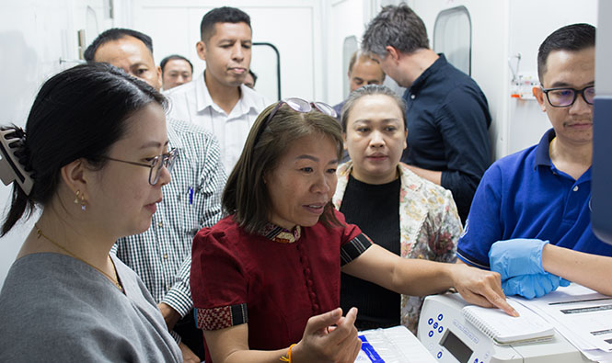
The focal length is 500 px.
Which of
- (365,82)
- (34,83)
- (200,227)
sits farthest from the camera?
(365,82)

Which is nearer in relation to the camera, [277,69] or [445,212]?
[445,212]

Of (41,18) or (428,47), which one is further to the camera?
(428,47)

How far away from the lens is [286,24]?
4980 mm

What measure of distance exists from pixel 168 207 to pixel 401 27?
1675 mm

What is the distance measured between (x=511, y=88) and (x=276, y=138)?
1.56 meters

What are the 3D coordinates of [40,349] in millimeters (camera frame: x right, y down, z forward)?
(-392, 248, 737)

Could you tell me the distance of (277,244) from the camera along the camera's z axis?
1.27 metres

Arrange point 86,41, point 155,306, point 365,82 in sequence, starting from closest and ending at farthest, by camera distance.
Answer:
point 155,306, point 86,41, point 365,82

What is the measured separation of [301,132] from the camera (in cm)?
125

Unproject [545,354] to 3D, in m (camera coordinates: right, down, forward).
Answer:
(0.48, 0.34, 1.00)

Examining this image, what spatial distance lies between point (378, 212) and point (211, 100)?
49.8 inches

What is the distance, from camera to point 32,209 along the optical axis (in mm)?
958

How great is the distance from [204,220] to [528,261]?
1.10 metres

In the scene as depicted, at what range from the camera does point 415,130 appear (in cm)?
259

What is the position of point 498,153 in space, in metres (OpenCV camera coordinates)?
(0.99, -0.14, 2.57)

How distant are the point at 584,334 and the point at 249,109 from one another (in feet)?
6.69

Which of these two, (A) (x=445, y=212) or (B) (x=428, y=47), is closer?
(A) (x=445, y=212)

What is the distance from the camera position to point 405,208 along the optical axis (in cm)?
177

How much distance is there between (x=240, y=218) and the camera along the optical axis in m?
1.26

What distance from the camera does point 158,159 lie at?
0.98m

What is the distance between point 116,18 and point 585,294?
3.86 meters

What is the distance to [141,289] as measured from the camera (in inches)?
47.1
